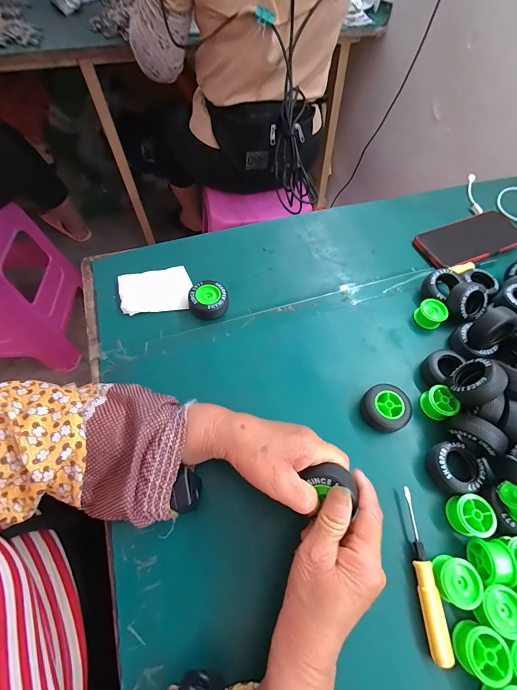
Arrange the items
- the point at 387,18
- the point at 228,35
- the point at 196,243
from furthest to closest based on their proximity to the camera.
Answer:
the point at 387,18, the point at 228,35, the point at 196,243

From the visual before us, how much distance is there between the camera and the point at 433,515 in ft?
1.015

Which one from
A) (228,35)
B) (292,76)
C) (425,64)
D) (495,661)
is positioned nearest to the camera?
(495,661)

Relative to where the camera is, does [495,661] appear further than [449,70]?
No

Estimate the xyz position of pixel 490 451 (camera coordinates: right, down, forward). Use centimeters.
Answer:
(21.8, 10.0, 29.2)

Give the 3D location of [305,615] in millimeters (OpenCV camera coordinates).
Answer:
(31, 181, 208)

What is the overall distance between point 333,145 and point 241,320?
1.242m

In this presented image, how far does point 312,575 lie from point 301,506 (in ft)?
0.141

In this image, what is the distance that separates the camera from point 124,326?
15.05 inches

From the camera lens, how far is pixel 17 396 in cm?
26.6

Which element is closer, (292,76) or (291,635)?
(291,635)

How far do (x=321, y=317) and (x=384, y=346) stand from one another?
86 millimetres

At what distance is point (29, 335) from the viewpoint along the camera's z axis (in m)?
0.961

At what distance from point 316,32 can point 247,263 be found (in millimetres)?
510

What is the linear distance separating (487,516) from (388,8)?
1341 millimetres

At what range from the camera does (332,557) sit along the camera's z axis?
22.1 centimetres

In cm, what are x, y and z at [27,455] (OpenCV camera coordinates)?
(-17.3, 8.2, 23.3)

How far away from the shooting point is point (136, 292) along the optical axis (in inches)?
15.63

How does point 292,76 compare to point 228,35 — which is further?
point 292,76

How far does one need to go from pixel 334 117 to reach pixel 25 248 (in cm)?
122.1

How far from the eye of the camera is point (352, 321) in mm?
407

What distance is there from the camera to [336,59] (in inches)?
41.38

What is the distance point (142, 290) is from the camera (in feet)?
1.310
